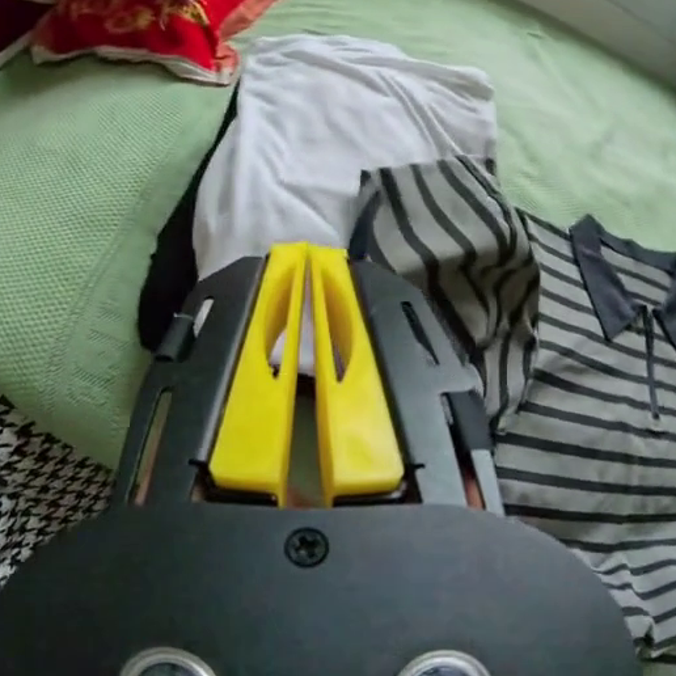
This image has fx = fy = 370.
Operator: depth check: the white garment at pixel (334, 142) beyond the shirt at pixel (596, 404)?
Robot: no
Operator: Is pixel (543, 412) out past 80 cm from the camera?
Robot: no
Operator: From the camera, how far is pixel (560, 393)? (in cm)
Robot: approx. 33.7 cm
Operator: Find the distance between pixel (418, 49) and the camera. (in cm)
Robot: approx. 53.0 cm
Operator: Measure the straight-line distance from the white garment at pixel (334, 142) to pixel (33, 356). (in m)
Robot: approx. 0.307 m
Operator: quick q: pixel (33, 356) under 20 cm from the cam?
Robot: no
